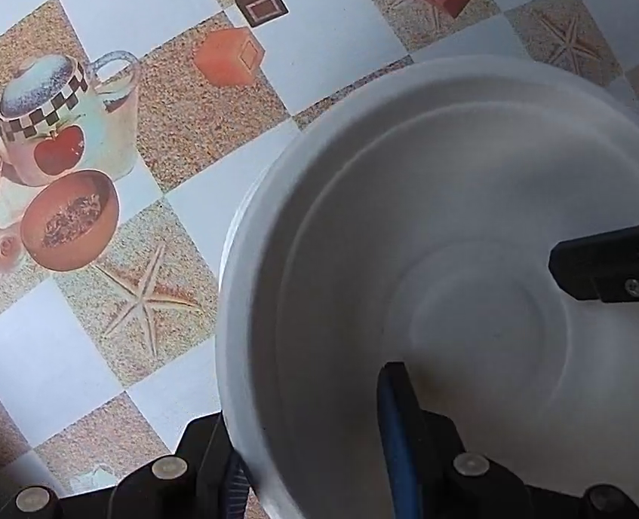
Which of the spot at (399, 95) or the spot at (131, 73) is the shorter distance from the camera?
spot at (399, 95)
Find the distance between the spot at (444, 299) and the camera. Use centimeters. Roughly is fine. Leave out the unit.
13
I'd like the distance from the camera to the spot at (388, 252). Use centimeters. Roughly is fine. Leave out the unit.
12
